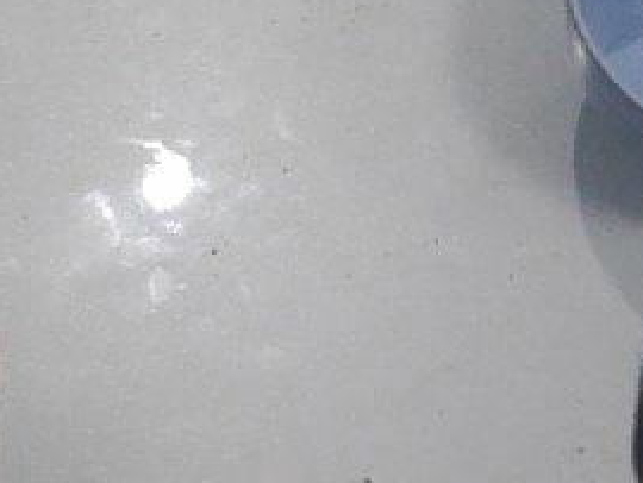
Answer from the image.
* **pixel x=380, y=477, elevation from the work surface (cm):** 0.0
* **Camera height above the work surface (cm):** 33.5
